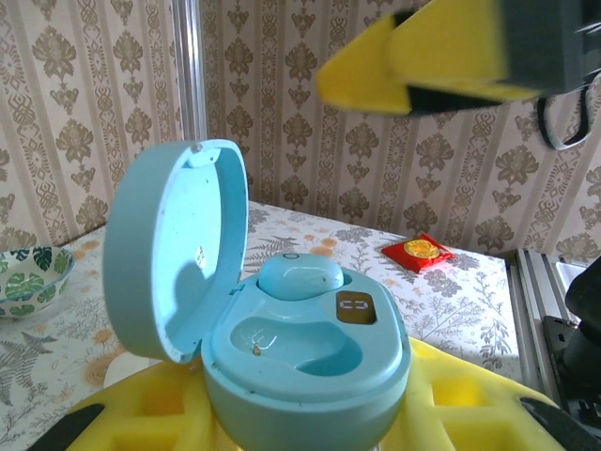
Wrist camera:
point x=514, y=384 distance to camera: 6.6 centimeters
point x=374, y=291 distance to camera: 8.7 centimeters
point x=183, y=395 distance to camera: 6.4 centimeters
point x=245, y=54 distance to camera: 75.3 centimeters
point x=561, y=391 distance to camera: 40.0 centimeters
point x=454, y=68 distance to camera: 12.6 centimeters
point x=56, y=116 distance from lens: 57.6 centimeters
real distance point x=514, y=384 to point x=245, y=54: 80.4 centimeters
